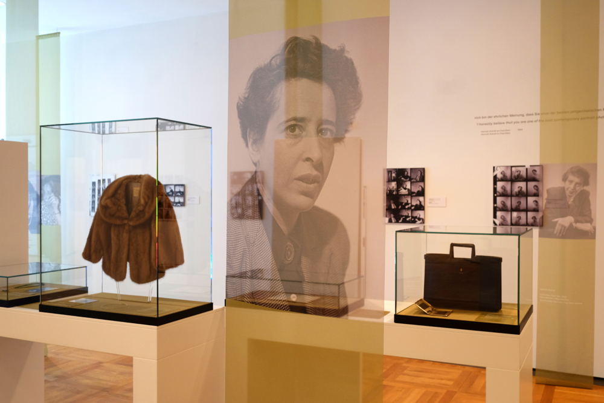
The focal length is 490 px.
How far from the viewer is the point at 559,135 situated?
4.44 metres

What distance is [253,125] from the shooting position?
1.70 metres

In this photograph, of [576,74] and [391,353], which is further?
[576,74]

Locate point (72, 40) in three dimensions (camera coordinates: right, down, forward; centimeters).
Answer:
(-328, -230, 702)

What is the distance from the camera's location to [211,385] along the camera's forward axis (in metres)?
2.49

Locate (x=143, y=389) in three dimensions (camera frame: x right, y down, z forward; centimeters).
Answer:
(-71, 84, 220)

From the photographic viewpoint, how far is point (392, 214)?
5262mm

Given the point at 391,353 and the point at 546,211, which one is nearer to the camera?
the point at 391,353

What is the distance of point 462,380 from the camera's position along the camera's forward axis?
4391mm

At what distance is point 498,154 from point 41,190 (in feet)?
12.9

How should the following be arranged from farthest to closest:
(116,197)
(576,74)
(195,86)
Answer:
(195,86) > (576,74) > (116,197)

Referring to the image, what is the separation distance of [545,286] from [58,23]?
659cm

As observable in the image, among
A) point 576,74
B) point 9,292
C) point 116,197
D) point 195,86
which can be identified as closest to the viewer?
point 116,197

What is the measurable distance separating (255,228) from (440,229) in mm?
1206

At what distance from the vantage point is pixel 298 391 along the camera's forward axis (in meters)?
1.62

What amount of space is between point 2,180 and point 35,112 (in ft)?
8.83

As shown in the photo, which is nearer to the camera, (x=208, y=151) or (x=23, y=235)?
(x=208, y=151)

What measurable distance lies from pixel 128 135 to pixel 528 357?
2.31 metres

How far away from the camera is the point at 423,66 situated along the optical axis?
5.03 meters

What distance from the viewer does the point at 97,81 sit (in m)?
6.83

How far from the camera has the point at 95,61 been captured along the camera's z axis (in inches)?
269

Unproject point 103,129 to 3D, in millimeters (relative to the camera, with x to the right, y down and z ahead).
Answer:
(-942, -341, 2332)

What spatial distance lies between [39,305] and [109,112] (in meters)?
4.69
